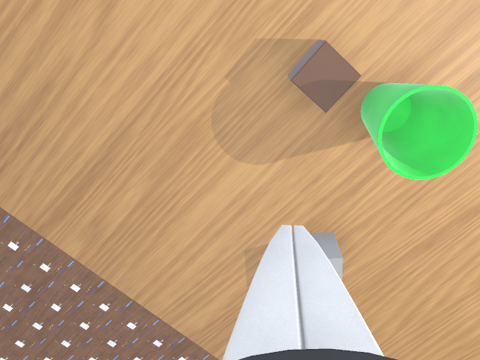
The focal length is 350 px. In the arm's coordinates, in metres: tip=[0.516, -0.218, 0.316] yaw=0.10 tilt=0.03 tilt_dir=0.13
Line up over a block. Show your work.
Block: pixel (323, 75)
Where the gripper would land: (274, 109)
Gap right in the picture: about 0.046 m
Gap up in the picture: about 0.045 m
Picture right, in the arm's axes = (cos(yaw), sin(yaw)) = (cos(0.10), sin(0.10)) = (0.995, 0.100)
Picture up, in the arm's axes = (-sin(yaw), cos(yaw)) = (-0.100, 0.995)
Move = gap right * picture right + gap up * picture up = 0.046 * (0.995, 0.100) + 0.045 * (-0.100, 0.995) = (0.041, 0.049) m
Goal = tip + move = (0.516, -0.218) + (0.041, 0.049) = (0.557, -0.169) m
Distance to move = sqrt(0.041^2 + 0.049^2) = 0.064 m
Lined up already (within 0.02 m)? 0.064 >= 0.02, so no
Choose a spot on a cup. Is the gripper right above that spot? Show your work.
Cup: pixel (420, 127)
Where the gripper would land: (274, 109)
Gap right in the picture: about 0.157 m
Gap up in the picture: about -0.011 m
Picture right, in the arm's axes = (cos(yaw), sin(yaw)) = (cos(0.10), sin(0.10)) = (0.995, 0.100)
Picture up, in the arm's axes = (-sin(yaw), cos(yaw)) = (-0.100, 0.995)
Move = gap right * picture right + gap up * picture up = 0.157 * (0.995, 0.100) + (-0.011) * (-0.100, 0.995) = (0.157, 0.005) m
Goal = tip + move = (0.516, -0.218) + (0.157, 0.005) = (0.673, -0.213) m
Distance to move = sqrt(0.157^2 + 0.005^2) = 0.157 m
Lined up (within 0.02 m)? 0.157 >= 0.02, so no
